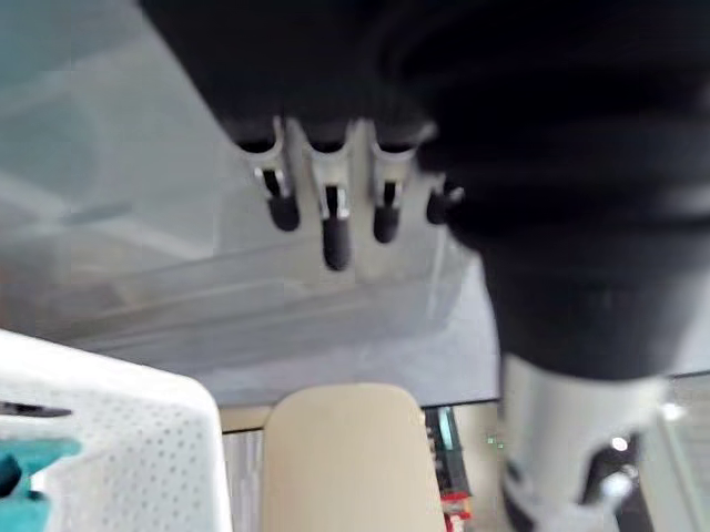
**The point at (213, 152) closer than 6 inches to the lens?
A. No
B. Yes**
B

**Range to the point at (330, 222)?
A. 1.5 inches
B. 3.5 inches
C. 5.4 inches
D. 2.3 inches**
C

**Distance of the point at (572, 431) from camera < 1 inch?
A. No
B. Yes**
A

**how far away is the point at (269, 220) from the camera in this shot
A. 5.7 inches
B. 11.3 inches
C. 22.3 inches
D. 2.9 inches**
A

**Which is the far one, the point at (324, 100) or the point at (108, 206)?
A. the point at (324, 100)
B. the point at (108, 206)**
B

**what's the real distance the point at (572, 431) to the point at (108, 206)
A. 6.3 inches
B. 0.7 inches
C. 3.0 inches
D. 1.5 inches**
A

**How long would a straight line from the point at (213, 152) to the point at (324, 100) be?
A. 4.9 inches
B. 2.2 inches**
B

